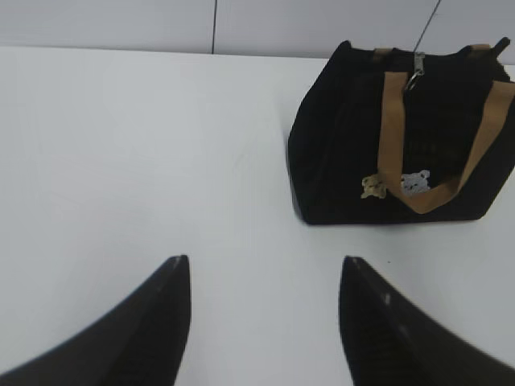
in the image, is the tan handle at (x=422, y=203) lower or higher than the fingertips Higher.
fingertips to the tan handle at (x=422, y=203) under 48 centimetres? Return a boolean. True
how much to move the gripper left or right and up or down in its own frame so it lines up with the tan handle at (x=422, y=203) Right 16.6 centimetres, down 9.3 centimetres.
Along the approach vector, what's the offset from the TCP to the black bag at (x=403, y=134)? About 25.8 centimetres.
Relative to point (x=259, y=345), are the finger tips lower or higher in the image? Higher.
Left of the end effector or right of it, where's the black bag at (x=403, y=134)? Right.
